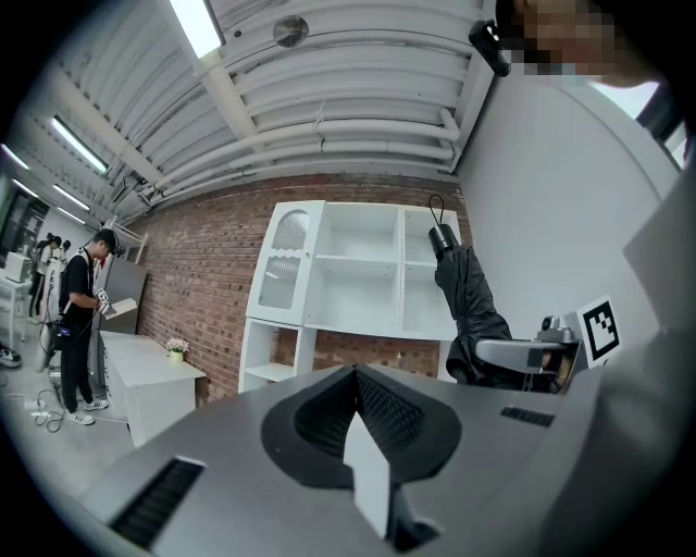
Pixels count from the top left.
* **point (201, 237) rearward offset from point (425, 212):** 50.8 cm
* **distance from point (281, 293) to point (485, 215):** 130.7 cm
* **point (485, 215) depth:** 87.1 cm
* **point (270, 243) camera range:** 78.5 cm
